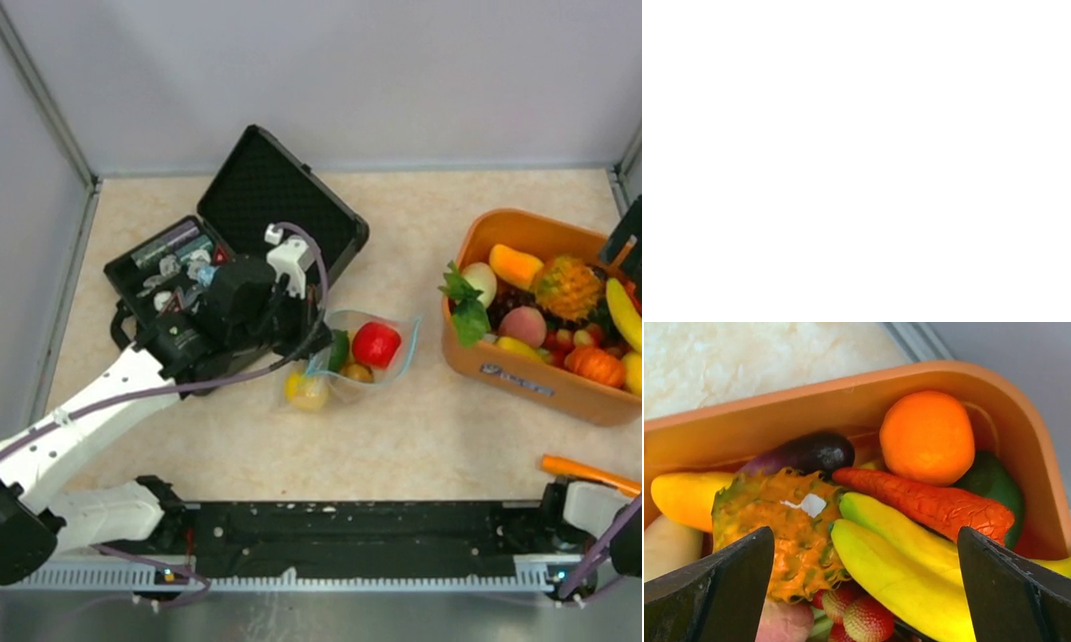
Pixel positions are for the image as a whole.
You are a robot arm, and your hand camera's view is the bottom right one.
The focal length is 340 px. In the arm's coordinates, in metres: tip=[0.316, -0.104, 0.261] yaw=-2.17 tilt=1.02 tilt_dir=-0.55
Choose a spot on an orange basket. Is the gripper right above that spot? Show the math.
Orange basket: pixel (778, 404)
Going straight down, the gripper lands at: (876, 532)
Gap right in the image ≈ -0.072 m
Gap up in the image ≈ 0.093 m
Image right, in the arm's axes = (cos(yaw), sin(yaw)) = (cos(-2.17), sin(-2.17)) = (-0.564, -0.826)
Image up, in the arm's axes = (-sin(yaw), cos(yaw)) = (0.826, -0.564)
Move = gap right · image right + gap up · image up = -0.072 · (-0.564, -0.826) + 0.093 · (0.826, -0.564) = (0.117, 0.007) m
New position = tip + move = (0.316, -0.104) + (0.117, 0.007) = (0.433, -0.097) m
Distance to move = √(0.117² + 0.007²) = 0.117 m
Lined up (within 0.02 m)? 0.117 ≥ 0.02, so no
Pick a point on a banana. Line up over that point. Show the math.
Banana: pixel (894, 561)
Going straight down, the gripper lands at: (876, 532)
Gap right in the image ≈ 0.012 m
Gap up in the image ≈ -0.017 m
Image right, in the arm's axes = (cos(yaw), sin(yaw)) = (cos(-2.17), sin(-2.17)) = (-0.564, -0.826)
Image up, in the arm's axes = (-sin(yaw), cos(yaw)) = (0.826, -0.564)
Move = gap right · image right + gap up · image up = 0.012 · (-0.564, -0.826) + (-0.017) · (0.826, -0.564) = (-0.021, 0.000) m
New position = tip + move = (0.316, -0.104) + (-0.021, 0.000) = (0.295, -0.104) m
Distance to move = √((-0.021)² + 0.000²) = 0.021 m
Lined up before the move (within 0.02 m)? 0.021 ≥ 0.02, so no
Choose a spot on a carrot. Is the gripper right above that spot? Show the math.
Carrot: pixel (926, 501)
Going straight down, the gripper lands at: (876, 532)
Gap right in the image ≈ 0.033 m
Gap up in the image ≈ 0.021 m
Image right, in the arm's axes = (cos(yaw), sin(yaw)) = (cos(-2.17), sin(-2.17)) = (-0.564, -0.826)
Image up, in the arm's axes = (-sin(yaw), cos(yaw)) = (0.826, -0.564)
Move = gap right · image right + gap up · image up = 0.033 · (-0.564, -0.826) + 0.021 · (0.826, -0.564) = (-0.001, -0.039) m
New position = tip + move = (0.316, -0.104) + (-0.001, -0.039) = (0.315, -0.143) m
Distance to move = √((-0.001)² + (-0.039)²) = 0.039 m
Lined up (within 0.02 m)? 0.039 ≥ 0.02, so no
